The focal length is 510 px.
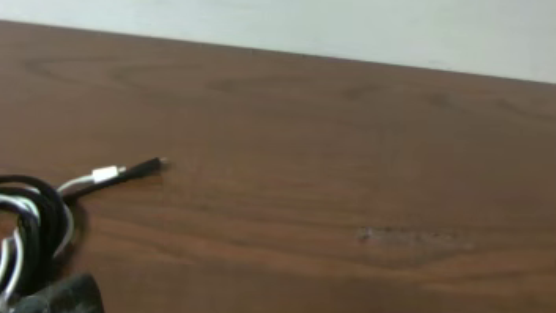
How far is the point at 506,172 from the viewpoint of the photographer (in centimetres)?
42.2

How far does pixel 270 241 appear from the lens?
0.349 meters

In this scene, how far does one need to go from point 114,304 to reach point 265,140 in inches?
7.60

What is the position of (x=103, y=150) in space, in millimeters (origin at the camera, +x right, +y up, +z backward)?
(-138, 6, -432)

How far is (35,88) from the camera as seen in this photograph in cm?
51.3

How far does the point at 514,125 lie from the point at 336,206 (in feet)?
0.772

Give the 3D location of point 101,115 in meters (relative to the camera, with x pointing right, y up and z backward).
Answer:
(-0.153, 0.037, -0.477)

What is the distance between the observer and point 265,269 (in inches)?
12.94

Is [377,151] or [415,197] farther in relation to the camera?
[377,151]

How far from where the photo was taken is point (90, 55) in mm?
578

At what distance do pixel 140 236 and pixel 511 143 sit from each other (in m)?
0.335

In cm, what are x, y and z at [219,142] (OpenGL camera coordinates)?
(-4.8, 1.2, -44.9)

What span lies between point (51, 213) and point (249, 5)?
34.5 cm

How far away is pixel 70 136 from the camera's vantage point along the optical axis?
0.449m

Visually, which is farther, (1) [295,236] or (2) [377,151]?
(2) [377,151]

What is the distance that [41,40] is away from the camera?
608 millimetres

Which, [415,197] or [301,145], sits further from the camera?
[301,145]

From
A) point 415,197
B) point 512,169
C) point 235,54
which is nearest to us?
point 415,197

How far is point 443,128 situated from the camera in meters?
0.480

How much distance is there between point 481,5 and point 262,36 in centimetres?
25.5

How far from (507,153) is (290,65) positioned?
26.0cm

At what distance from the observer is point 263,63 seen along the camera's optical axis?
23.07 inches

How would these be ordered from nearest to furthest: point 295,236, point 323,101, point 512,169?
1. point 295,236
2. point 512,169
3. point 323,101
